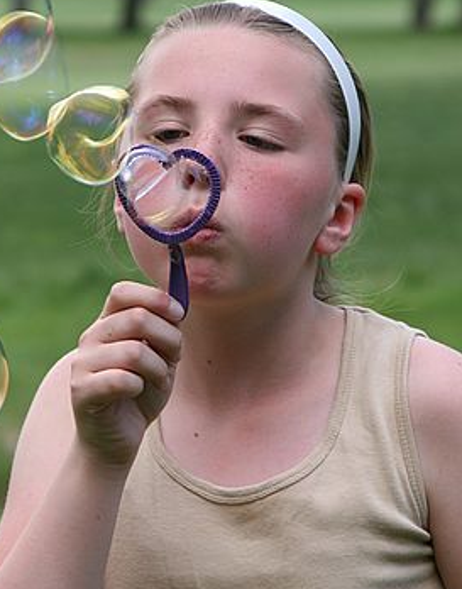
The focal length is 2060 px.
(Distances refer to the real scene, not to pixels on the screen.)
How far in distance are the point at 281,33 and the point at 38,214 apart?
12404mm

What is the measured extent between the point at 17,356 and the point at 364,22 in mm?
41256

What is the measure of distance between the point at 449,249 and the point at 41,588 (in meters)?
10.5

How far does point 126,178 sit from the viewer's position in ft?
6.68

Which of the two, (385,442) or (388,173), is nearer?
(385,442)

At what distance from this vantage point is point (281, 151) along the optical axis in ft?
6.94

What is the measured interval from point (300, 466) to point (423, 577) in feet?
0.57

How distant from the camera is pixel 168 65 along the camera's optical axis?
216cm

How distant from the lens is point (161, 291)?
198cm

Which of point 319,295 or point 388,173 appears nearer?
point 319,295

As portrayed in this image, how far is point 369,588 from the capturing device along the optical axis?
2112 mm

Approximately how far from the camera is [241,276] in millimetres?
2075

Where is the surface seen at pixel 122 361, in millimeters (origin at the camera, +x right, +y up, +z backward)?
(-104, -64, -1974)

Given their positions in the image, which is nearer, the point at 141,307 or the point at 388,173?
the point at 141,307

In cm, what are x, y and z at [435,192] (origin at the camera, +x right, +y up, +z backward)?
(151, 76, -1515)

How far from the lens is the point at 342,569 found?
2.11m

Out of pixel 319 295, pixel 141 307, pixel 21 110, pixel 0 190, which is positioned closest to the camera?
pixel 141 307

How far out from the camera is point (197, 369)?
7.26 ft

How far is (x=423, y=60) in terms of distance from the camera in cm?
3265

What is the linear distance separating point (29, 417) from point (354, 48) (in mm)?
33879

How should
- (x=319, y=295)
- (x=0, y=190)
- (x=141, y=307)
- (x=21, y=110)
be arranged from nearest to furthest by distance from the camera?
1. (x=141, y=307)
2. (x=319, y=295)
3. (x=21, y=110)
4. (x=0, y=190)

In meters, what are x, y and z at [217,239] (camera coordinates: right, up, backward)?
(-0.01, 0.05, -2.04)

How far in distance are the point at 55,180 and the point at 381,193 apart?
3372 millimetres
